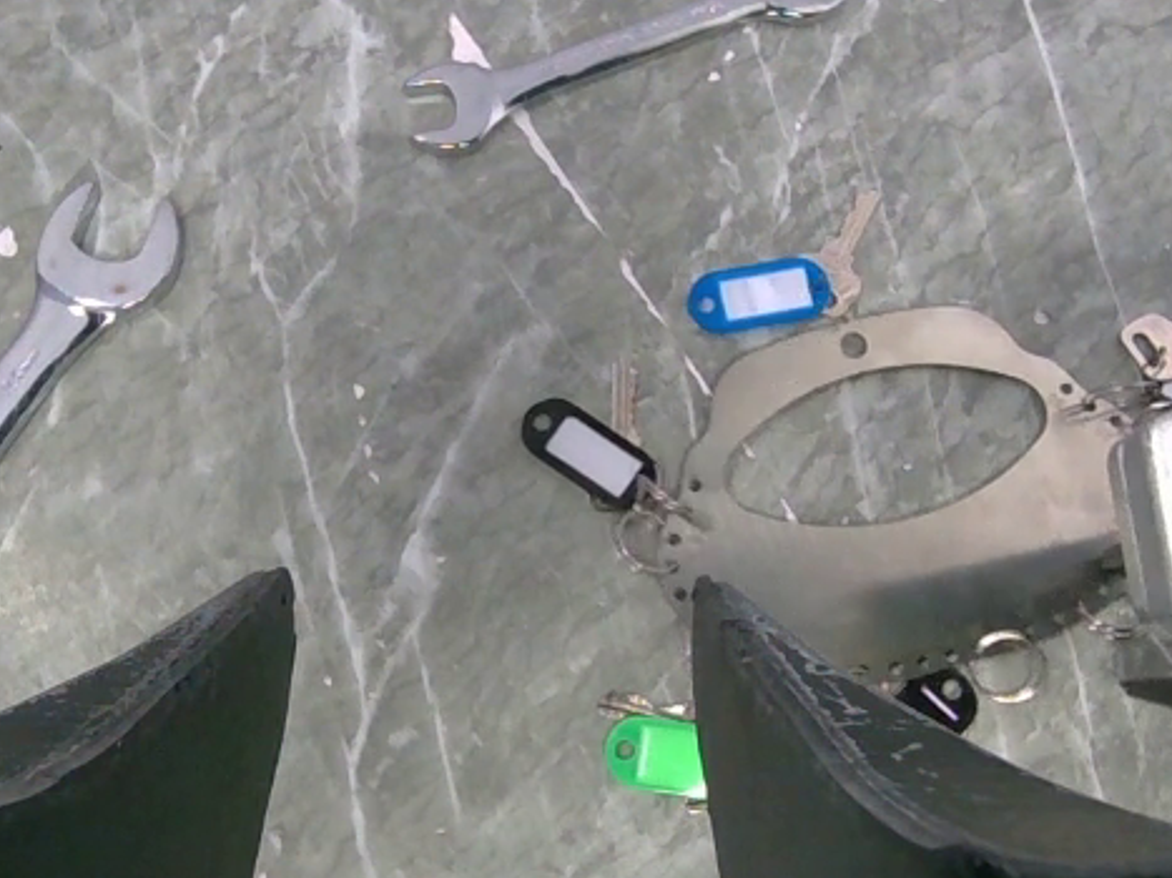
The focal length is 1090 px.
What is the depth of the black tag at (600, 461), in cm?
35.8
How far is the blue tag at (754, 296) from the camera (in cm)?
37.6
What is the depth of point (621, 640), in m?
0.35
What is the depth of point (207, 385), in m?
0.36
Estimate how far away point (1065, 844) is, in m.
0.06
